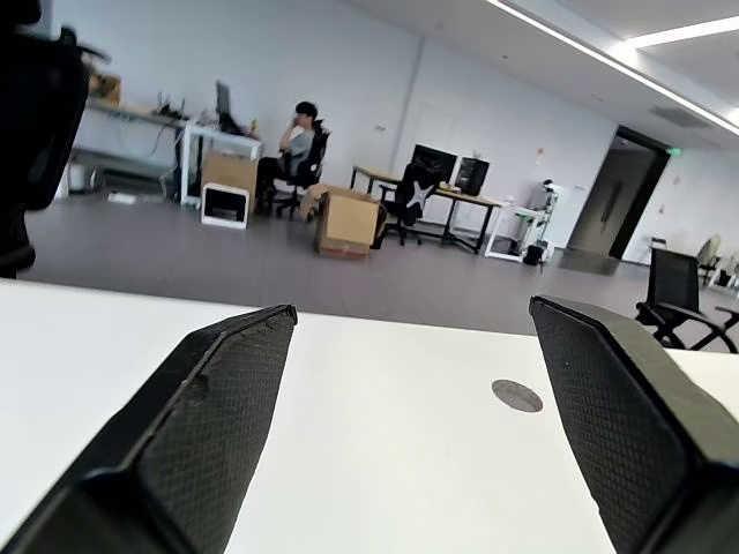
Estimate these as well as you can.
### Please report the distance between the lens and the spot at pixel (x=214, y=309). Measure in centimetres. A rough figure will do.
42 cm

### From the viewpoint of this shot, is the spot at pixel (x=590, y=312) under 10 cm away?
yes

### Say how far the spot at pixel (x=605, y=332) is from the spot at pixel (x=214, y=309). Measure in centimetres. A rough figure will do.
42 cm

### Report the depth value at the spot at pixel (x=560, y=350). Measure in centimetres. A rough figure will do.
8 cm

### Depth to the spot at pixel (x=539, y=306), please. Measure in centimetres. A rough figure will do.
10 cm

### the depth at the spot at pixel (x=199, y=371) (centimetres)? A rough figure will do.
6 cm

### How far is the spot at pixel (x=609, y=323) from where the picture was taken (centimetres)? A rough figure will do.
7 cm

